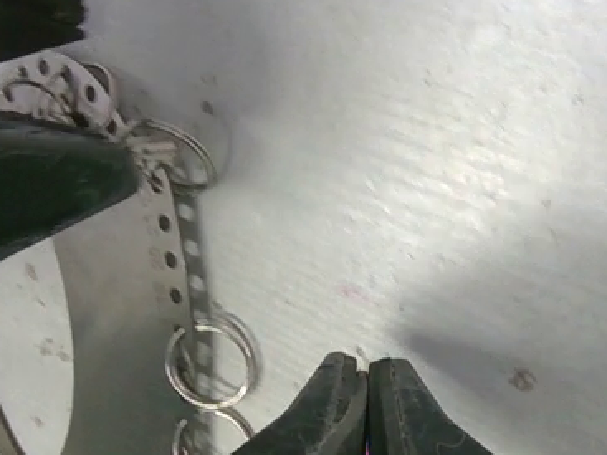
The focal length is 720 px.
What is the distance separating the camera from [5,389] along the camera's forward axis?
25.4 cm

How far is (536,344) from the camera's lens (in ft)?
0.470

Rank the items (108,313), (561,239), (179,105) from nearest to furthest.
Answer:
(561,239)
(179,105)
(108,313)

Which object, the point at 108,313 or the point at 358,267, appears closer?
the point at 358,267

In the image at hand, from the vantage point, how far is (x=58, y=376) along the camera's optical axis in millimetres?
235

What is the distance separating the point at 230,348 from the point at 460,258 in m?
0.072

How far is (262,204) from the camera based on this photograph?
0.173m

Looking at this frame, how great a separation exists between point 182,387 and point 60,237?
56 mm

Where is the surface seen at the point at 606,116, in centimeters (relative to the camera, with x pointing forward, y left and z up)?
(12.5, -5.4, 2.0)

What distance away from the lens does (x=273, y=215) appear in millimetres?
171

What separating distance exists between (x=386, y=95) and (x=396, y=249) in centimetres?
3.3

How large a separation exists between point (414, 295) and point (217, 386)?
0.228 feet

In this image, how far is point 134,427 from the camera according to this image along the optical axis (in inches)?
8.73

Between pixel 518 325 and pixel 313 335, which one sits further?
pixel 313 335

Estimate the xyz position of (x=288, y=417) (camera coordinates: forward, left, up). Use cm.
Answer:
(10.4, 0.2, -2.8)

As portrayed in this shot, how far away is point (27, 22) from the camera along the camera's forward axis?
15.7 centimetres

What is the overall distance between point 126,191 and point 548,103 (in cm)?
8.0

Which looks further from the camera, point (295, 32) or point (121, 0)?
point (121, 0)

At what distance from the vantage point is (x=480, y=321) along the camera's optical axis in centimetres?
14.9

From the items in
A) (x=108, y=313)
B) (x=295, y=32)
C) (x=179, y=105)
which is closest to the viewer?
(x=295, y=32)

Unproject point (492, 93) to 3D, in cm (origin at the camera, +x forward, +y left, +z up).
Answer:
(13.5, -3.6, 2.5)

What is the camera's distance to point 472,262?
0.147 meters

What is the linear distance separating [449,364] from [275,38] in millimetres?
80
